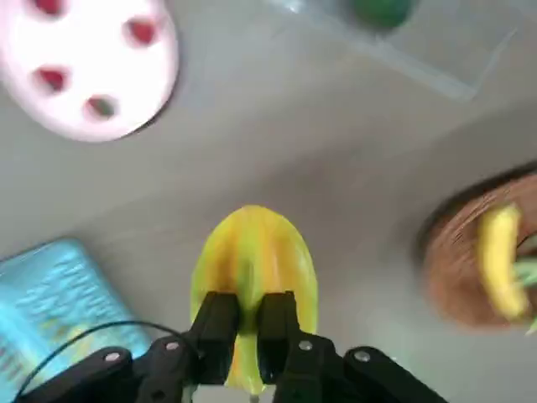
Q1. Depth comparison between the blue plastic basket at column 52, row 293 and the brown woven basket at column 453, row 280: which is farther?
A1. brown woven basket

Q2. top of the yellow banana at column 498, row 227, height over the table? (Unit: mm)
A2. 62

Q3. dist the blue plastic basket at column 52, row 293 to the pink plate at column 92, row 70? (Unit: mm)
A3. 281

